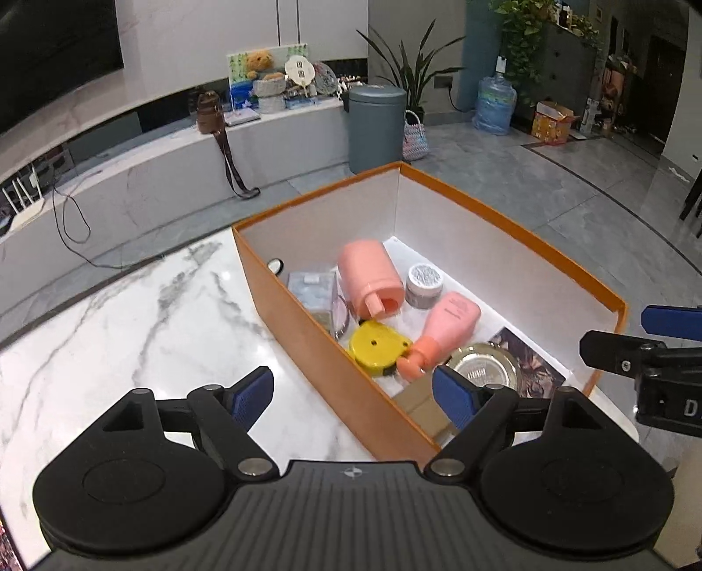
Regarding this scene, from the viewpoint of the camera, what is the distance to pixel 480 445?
66mm

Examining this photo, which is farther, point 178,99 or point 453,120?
point 453,120

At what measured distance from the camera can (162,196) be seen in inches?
43.72

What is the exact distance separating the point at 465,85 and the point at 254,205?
5.598 feet

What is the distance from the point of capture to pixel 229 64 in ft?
3.594

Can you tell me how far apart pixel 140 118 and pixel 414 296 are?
1477mm

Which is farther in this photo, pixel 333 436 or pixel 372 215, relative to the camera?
pixel 372 215

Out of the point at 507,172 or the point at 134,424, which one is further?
the point at 507,172

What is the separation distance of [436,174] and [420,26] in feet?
3.162

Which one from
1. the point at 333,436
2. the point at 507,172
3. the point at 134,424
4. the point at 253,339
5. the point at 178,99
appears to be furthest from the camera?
the point at 507,172

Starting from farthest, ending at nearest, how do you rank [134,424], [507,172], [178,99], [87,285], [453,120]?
[453,120] → [507,172] → [178,99] → [87,285] → [134,424]

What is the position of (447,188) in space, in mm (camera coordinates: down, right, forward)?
(-110, 100, 324)

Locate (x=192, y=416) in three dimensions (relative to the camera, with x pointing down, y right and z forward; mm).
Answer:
(36, -46, 82)

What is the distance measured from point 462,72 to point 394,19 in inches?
27.37

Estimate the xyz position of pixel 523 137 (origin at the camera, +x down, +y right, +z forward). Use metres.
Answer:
(-1.146, 1.260, 1.975)

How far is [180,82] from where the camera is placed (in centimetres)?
104.5

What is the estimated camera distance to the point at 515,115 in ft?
6.745

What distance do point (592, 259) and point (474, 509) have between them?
1361mm

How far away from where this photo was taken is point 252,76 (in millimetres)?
1117

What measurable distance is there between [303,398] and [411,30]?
6.382ft

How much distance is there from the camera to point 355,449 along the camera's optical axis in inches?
9.80

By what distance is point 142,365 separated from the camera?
30.1 centimetres

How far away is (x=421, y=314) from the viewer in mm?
346
